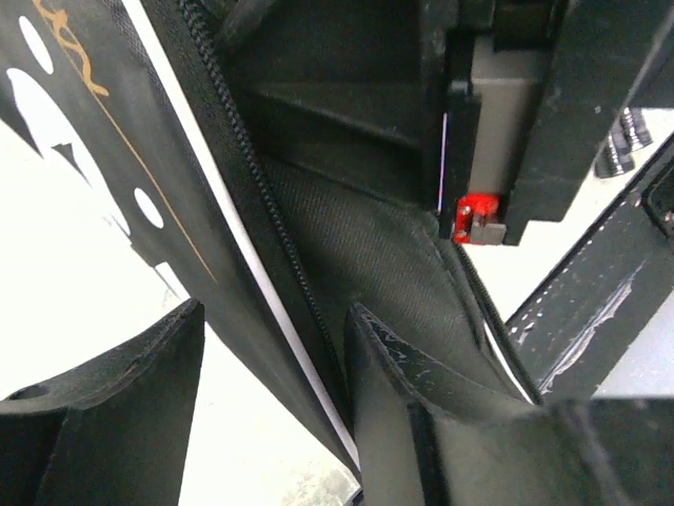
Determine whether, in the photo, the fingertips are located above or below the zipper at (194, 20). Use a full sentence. In the photo, the fingertips are below the zipper at (194, 20).
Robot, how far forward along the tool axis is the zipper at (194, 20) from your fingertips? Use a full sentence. The gripper's remaining advance to be level with the zipper at (194, 20) is 1.3 cm.
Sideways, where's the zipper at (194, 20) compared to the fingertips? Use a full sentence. Compared with the fingertips, the zipper at (194, 20) sits off to the side by 1.4 cm left.
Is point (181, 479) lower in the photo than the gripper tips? Yes.
